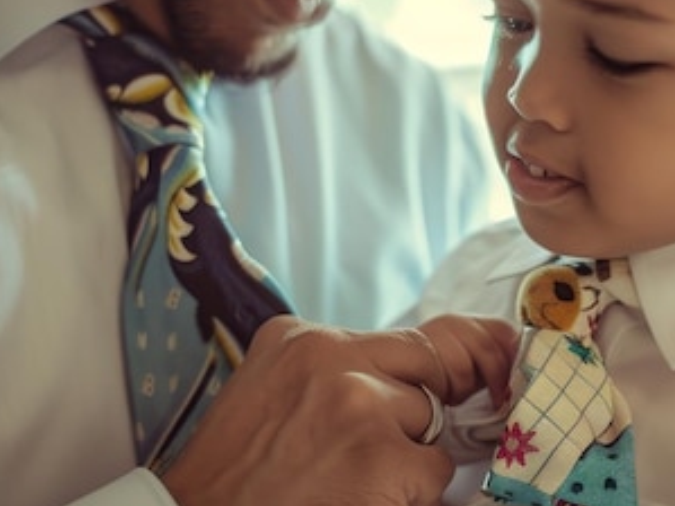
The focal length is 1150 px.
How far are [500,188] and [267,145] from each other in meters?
1.41

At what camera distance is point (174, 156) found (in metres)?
1.03

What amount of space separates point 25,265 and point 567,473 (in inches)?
19.3

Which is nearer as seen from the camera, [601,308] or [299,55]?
[601,308]

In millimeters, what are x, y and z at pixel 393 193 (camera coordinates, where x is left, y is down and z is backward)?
(-67, -71, -1352)

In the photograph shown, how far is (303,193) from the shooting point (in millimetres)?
1275

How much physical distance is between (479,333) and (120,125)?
1.28 ft

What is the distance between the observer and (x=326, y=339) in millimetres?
901

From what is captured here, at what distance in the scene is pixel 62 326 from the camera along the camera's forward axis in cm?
100

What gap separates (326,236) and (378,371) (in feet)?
1.28

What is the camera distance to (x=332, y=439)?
2.81 feet

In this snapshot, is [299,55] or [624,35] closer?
[624,35]

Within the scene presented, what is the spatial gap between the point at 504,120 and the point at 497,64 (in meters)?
0.05

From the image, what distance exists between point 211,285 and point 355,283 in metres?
0.32

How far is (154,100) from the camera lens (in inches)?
41.9

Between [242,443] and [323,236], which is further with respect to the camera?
[323,236]

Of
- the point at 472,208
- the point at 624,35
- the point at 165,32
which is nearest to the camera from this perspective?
the point at 624,35

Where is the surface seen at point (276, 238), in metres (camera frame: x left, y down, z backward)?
(0.06, -0.02, -1.22)

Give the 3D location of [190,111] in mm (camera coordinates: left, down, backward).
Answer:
(137, -133, -1080)

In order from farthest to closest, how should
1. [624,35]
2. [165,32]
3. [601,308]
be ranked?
[165,32], [601,308], [624,35]

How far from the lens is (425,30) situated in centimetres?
270

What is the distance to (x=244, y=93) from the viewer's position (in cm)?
128

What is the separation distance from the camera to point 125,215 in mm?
1061
